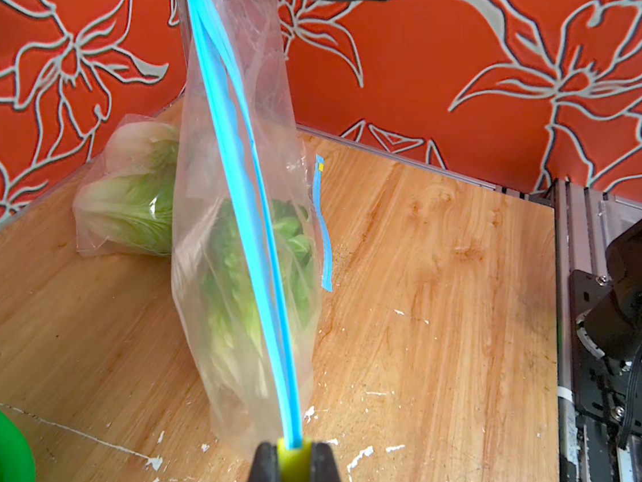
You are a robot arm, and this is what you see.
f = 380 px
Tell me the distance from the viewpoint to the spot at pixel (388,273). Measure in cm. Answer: 51.2 centimeters
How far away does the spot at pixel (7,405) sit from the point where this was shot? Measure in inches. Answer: 13.9 inches
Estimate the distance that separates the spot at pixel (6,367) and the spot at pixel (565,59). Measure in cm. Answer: 80.0 centimeters
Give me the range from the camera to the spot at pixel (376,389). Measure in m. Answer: 0.405 meters
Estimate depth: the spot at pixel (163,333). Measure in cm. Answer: 42.4 centimeters
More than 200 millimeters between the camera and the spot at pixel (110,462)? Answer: yes
